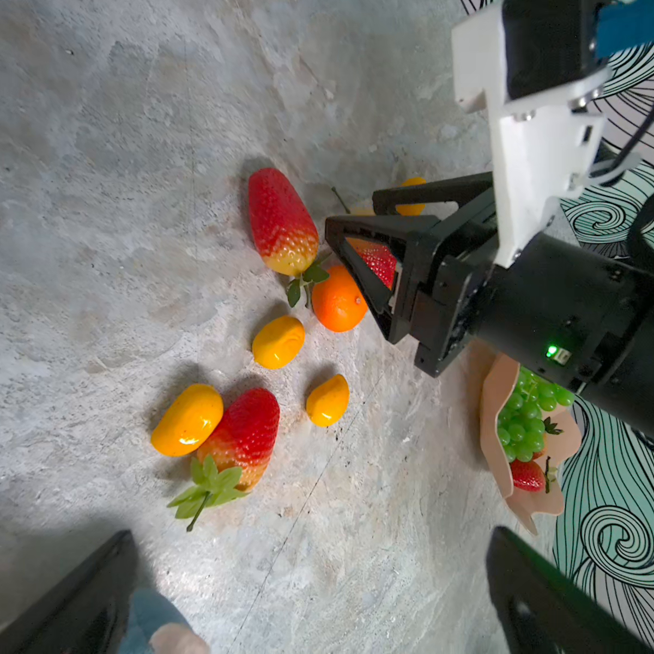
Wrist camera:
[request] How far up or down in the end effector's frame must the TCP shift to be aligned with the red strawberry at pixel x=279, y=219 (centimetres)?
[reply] 4.8 cm up
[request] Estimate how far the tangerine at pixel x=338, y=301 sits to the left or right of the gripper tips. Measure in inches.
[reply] 0.6 in to the right
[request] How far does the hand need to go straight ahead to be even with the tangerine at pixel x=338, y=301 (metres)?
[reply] 0.164 m
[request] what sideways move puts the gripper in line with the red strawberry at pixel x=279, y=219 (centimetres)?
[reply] 1.9 cm to the left
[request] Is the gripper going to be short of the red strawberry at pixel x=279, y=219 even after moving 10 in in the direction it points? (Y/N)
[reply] N
